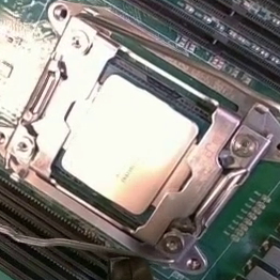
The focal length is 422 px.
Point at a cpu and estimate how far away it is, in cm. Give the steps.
Pixel: (127, 143)
Edges: (94, 189), (157, 98)
Apparent size = √((157 - 94)² + (189 - 98)²) = 111 px
Physical size ≈ 4.2 cm
Distance from the camera = focal length · physical size / apparent size = 422 · 4.2 / 111 = 16.0 cm
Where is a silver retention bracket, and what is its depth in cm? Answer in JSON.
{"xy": [240, 141], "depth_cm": 14.5}
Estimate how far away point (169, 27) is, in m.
0.145
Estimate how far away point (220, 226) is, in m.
0.161
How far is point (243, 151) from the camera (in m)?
0.146
